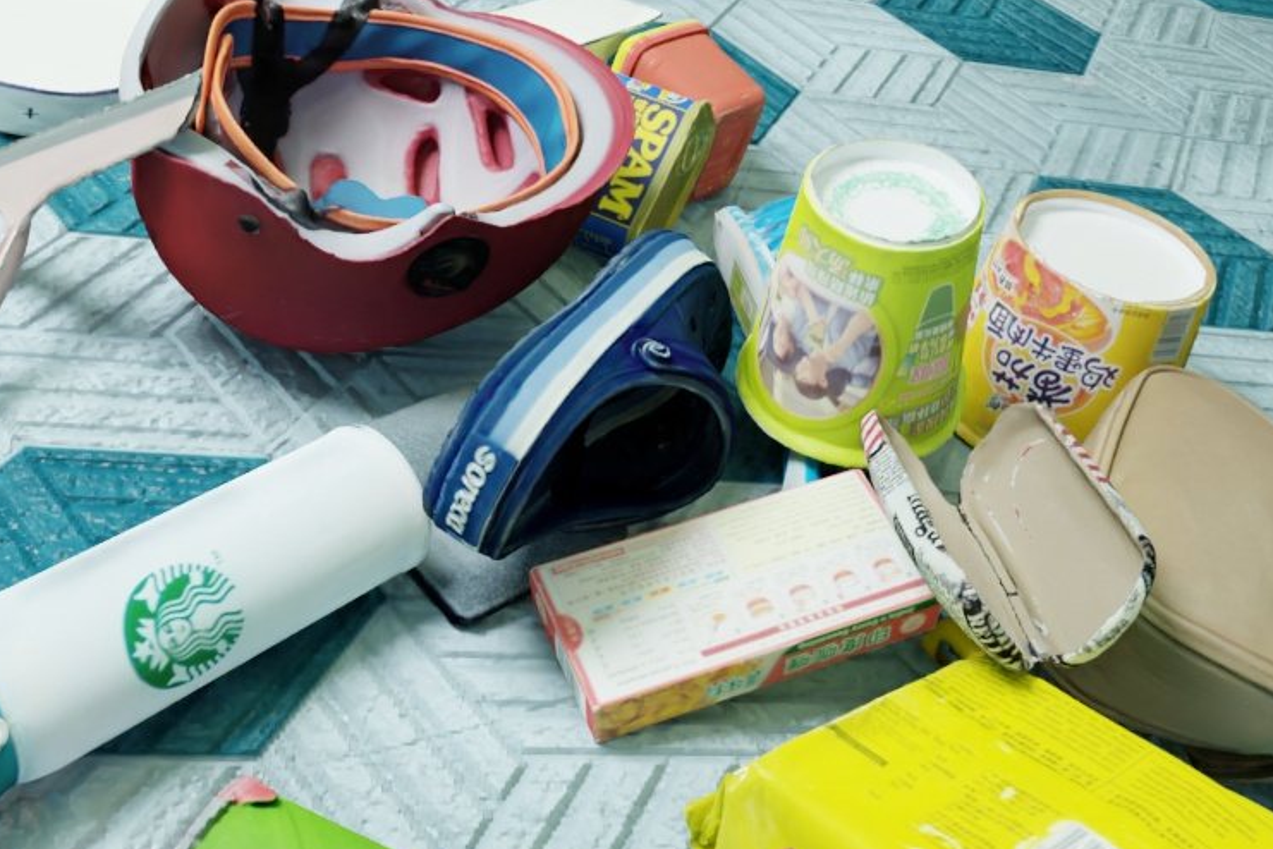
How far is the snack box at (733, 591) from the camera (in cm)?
65.9
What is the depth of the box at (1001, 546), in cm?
64.0
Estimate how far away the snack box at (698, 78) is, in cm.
95.1
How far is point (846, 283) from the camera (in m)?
0.668
